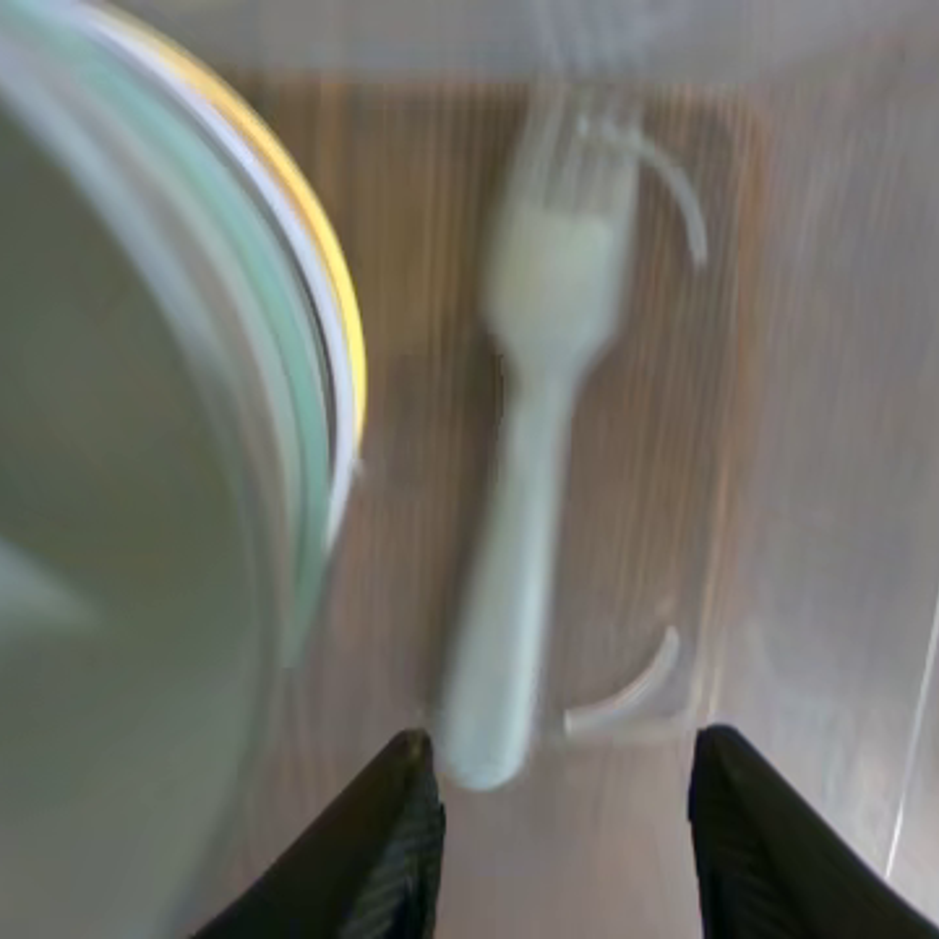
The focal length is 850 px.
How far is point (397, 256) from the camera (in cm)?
17.7
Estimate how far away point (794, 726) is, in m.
0.23
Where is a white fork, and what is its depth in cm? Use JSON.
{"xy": [562, 225], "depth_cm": 17.8}
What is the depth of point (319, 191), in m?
0.17
